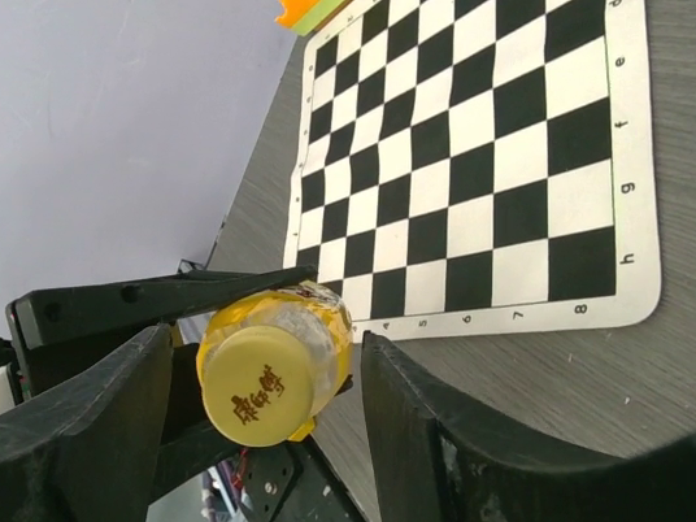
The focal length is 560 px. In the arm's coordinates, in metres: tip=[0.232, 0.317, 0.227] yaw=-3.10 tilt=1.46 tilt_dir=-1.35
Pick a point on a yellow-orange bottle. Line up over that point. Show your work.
Yellow-orange bottle: pixel (273, 362)
Spot straight below the gripper: (262, 342)
Gap right in the image ≈ 0.001 m
Gap up in the image ≈ -0.005 m
Image right, in the arm's axes = (cos(yaw), sin(yaw)) = (cos(-3.10), sin(-3.10)) = (-0.999, -0.042)
Image up, in the arm's axes = (-sin(yaw), cos(yaw)) = (0.042, -0.999)
Move = gap right × image right + gap up × image up = 0.001 × (-0.999, -0.042) + (-0.005) × (0.042, -0.999) = (-0.001, 0.005) m
Target = tip + move = (0.232, 0.317) + (-0.001, 0.005) = (0.231, 0.322) m
Length of the move = √((-0.001)² + 0.005²) = 0.005 m
Lined up already (within 0.02 m)? 0.005 < 0.02, so yes
